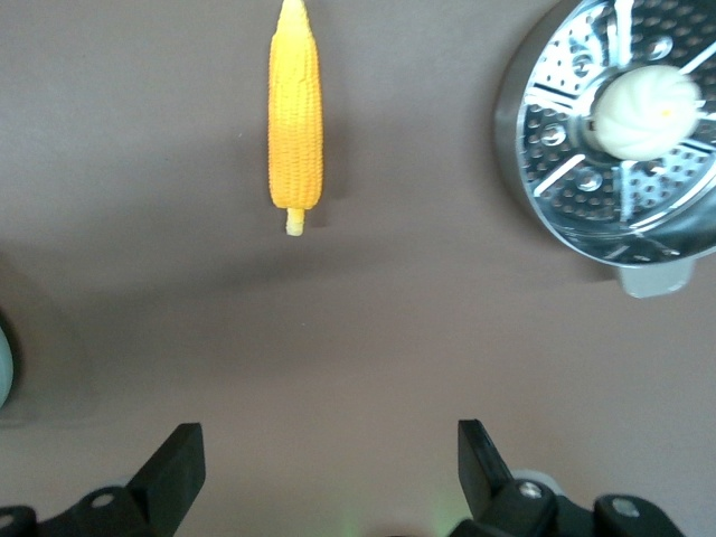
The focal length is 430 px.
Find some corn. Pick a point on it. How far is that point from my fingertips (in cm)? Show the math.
Where the fingertips would meet: at (332, 427), depth ≈ 16.4 cm
Corn: at (294, 77), depth ≈ 36.5 cm
Forward = object depth - fingertip depth = 36.5 - 16.4 = 20.1 cm
Right of the fingertips ≈ -4.5 cm
Down from the fingertips ≈ -22.3 cm
Straight-line distance = √(forward² + right² + down²) = √(20.1² + (-4.5)² + (-22.3)²) = 30.4 cm
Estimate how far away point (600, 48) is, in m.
0.370
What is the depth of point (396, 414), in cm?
54.0
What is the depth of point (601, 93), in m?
0.378
